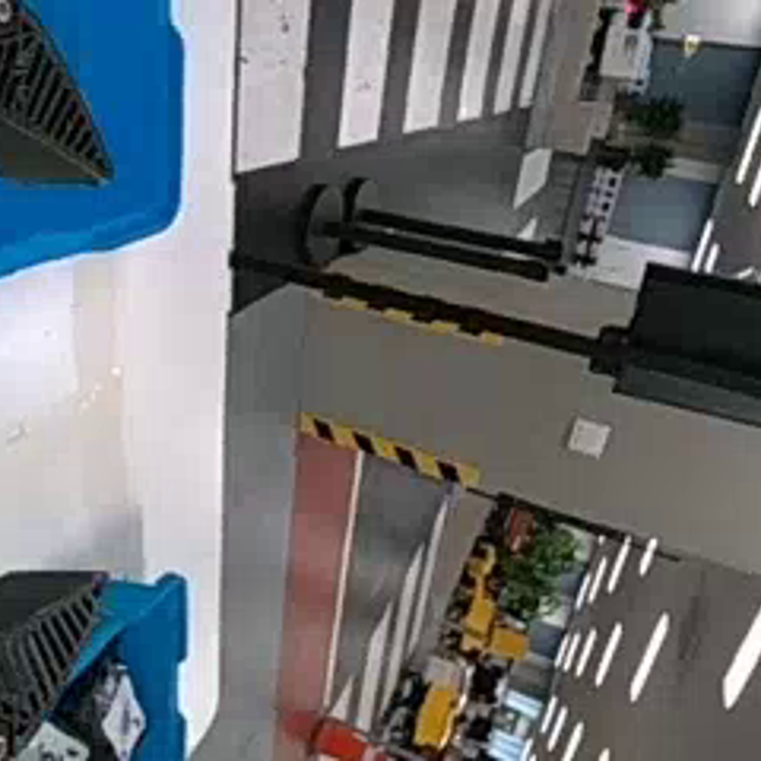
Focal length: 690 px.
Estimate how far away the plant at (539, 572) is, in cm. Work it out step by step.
Actual span ≈ 77.6 cm
Opposite edges: (510, 560), (556, 580)
Apparent span = √((556 - 510)² + (580 - 560)²) = 50 px
Distance = focal length × actual span / apparent span = 690 × 77.6 / 50 = 1070.9 cm
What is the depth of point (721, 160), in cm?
1093.7
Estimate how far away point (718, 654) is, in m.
5.21
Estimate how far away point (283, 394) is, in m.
2.79
